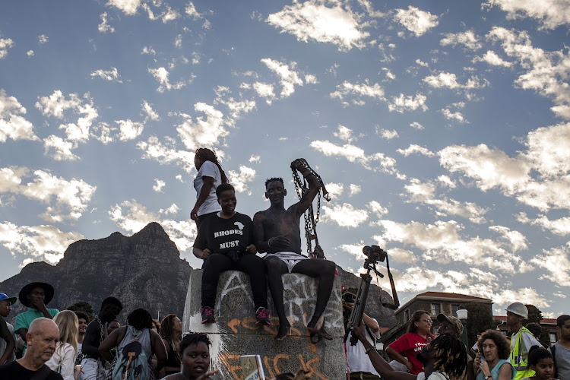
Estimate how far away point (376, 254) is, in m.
4.94
